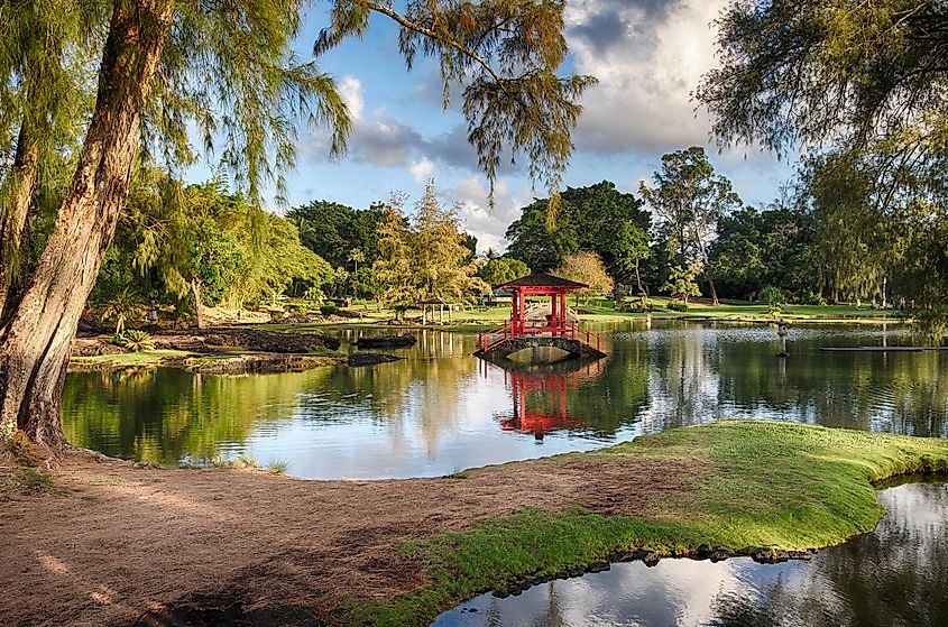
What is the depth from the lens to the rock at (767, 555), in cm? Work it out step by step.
Edge pixels: (750, 555), (788, 555)
True span across the view ≈ 33.9 cm
Apparent span = 788 - 750 = 38 px
Focal length ≈ 710 px
Distance = focal length · true span / apparent span = 710 · 33.9 / 38 = 633.4 cm
